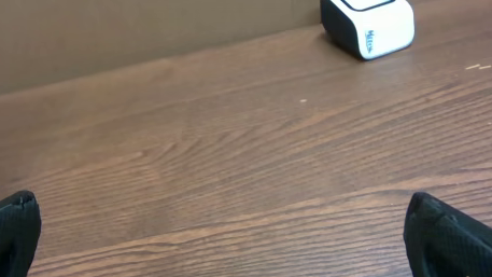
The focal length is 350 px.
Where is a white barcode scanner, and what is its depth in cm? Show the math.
Pixel: (368, 19)
Edges: (325, 27), (405, 0)
Size in pixels = sqrt((405 - 325)^2 + (27 - 0)^2) = 84 px
Real size: about 11.3 cm
Depth = focal length * real size / size in pixels = 350 * 11.3 / 84 = 47.1 cm
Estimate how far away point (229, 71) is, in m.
0.53
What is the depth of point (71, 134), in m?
0.46
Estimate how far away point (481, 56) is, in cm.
43.3
